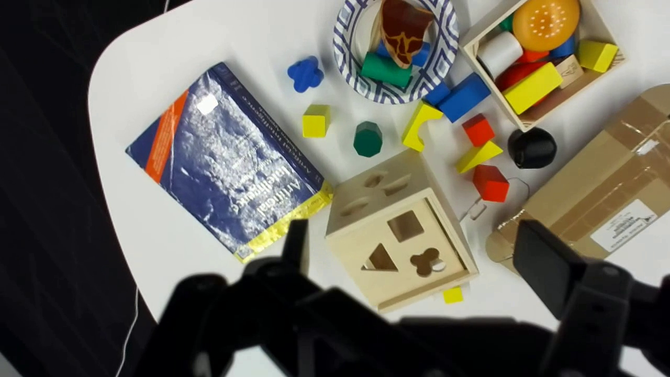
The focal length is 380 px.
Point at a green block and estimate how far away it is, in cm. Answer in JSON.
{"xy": [368, 139], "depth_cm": 51.5}
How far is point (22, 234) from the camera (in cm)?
173.6
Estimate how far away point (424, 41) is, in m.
0.492
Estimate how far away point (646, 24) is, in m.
0.470
